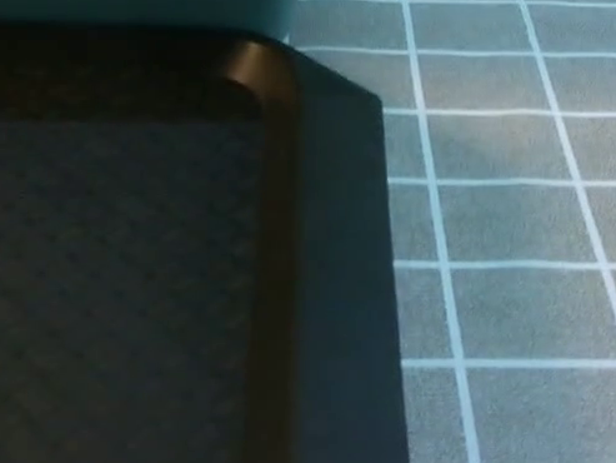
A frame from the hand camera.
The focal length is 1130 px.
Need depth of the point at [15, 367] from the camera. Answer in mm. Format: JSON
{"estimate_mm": 304}
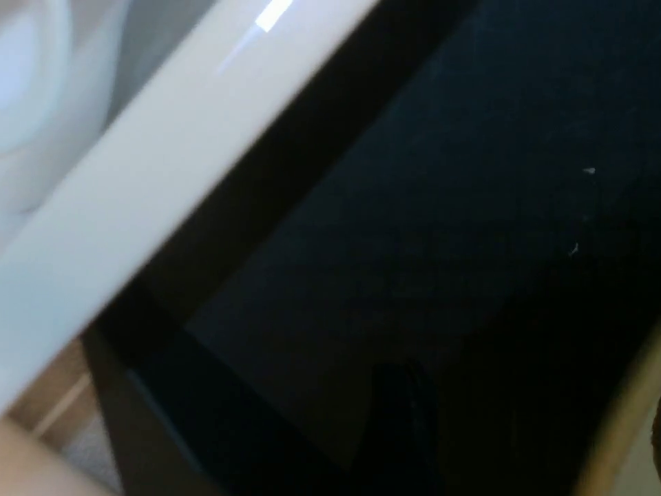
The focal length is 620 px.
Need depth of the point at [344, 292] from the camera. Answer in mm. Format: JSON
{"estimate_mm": 170}
